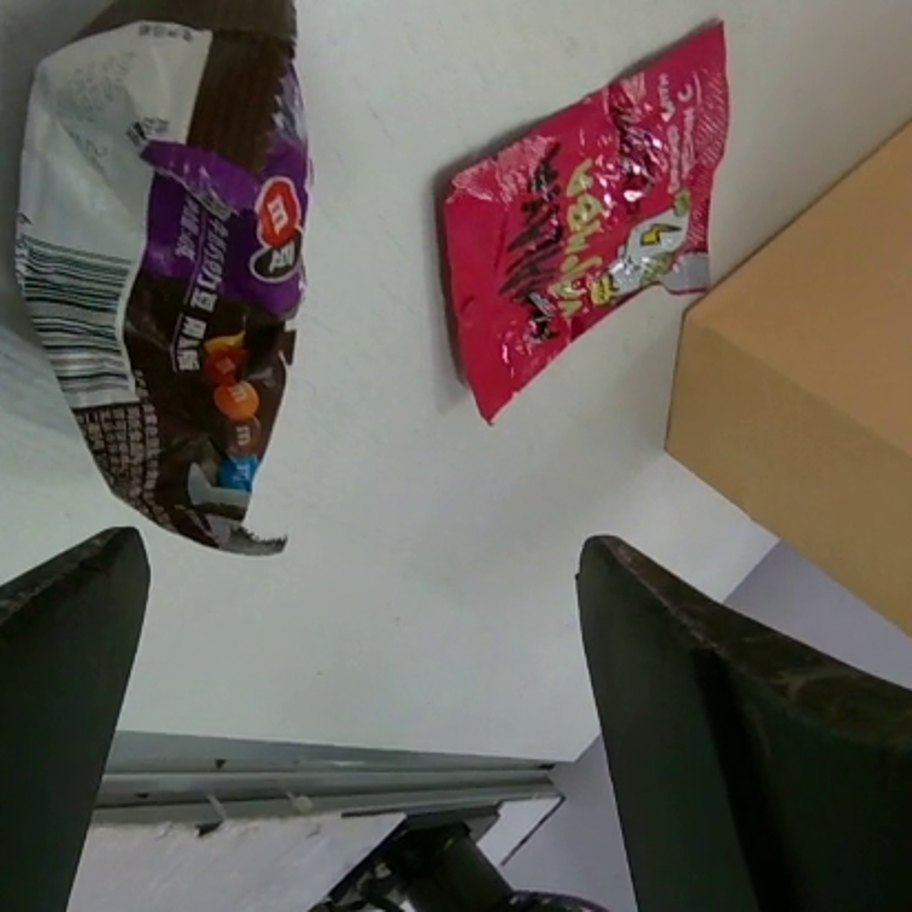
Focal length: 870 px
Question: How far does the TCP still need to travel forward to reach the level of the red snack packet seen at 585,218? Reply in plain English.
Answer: Depth-wise, along the approach, the red snack packet seen at 585,218 lies in front of the fingers by 12.2 centimeters.

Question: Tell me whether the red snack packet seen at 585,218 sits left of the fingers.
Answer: no

